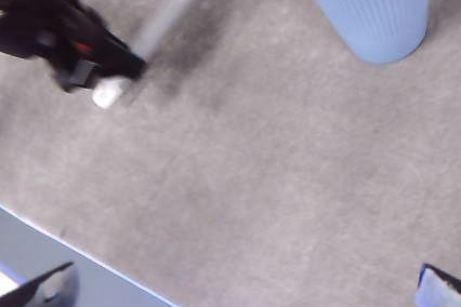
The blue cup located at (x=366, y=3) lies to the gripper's right.
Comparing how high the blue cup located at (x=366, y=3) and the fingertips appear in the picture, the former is higher.
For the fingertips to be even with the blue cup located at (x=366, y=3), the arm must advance 180 mm.
